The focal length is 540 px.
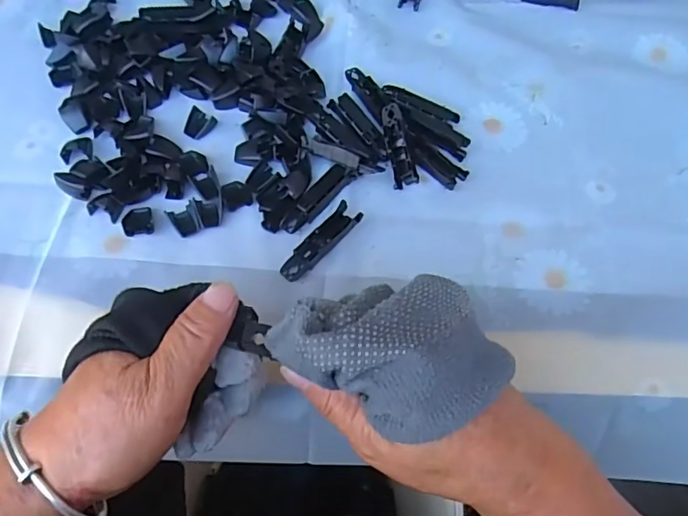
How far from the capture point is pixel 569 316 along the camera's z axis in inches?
13.65

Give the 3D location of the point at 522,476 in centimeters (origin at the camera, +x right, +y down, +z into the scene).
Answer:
(7.8, 9.5, 23.6)

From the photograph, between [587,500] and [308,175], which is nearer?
[587,500]

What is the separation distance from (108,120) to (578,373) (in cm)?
36.7

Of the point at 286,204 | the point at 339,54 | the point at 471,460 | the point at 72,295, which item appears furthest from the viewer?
the point at 339,54

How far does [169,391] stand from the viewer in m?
0.223

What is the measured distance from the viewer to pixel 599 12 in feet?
1.598

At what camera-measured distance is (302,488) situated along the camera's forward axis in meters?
0.676

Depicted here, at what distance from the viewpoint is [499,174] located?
0.397 meters

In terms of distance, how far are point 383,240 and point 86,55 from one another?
278 millimetres

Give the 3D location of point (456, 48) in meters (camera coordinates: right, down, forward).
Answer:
(0.094, -0.175, 0.456)

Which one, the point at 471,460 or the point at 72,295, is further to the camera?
the point at 72,295

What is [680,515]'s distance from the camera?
0.766m

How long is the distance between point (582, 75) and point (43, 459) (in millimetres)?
456

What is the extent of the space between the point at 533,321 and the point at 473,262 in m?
0.053

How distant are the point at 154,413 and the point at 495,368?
149 mm

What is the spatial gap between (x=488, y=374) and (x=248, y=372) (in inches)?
4.36

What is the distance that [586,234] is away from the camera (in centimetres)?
37.3

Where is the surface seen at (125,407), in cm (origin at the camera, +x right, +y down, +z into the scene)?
(-8.7, 6.0, 21.7)

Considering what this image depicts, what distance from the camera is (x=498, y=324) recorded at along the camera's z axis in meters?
0.345

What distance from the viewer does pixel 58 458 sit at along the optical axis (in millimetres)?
215

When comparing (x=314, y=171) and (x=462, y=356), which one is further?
(x=314, y=171)

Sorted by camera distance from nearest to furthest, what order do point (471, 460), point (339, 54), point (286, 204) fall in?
point (471, 460) → point (286, 204) → point (339, 54)
